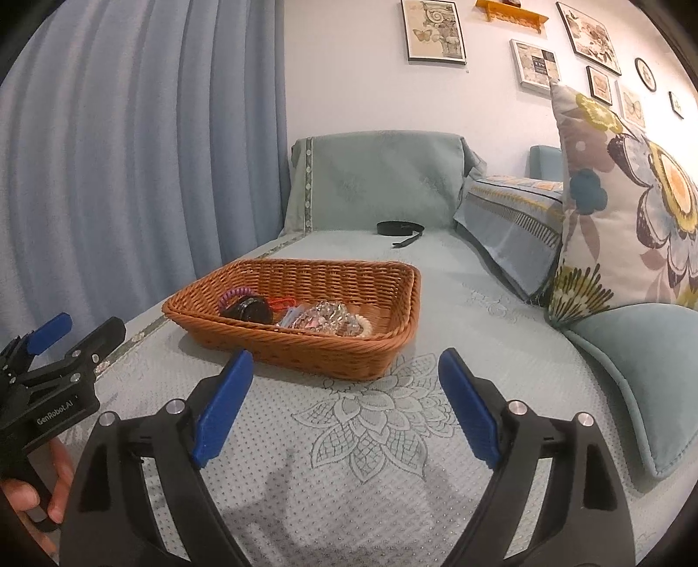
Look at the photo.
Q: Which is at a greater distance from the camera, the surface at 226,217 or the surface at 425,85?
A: surface at 425,85
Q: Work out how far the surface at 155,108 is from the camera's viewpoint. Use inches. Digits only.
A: 17.7
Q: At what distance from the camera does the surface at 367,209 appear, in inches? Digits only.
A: 43.3
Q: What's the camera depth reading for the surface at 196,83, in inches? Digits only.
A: 21.7
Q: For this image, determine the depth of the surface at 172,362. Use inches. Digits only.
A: 10.5
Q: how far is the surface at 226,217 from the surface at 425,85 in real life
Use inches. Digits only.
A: 43.8
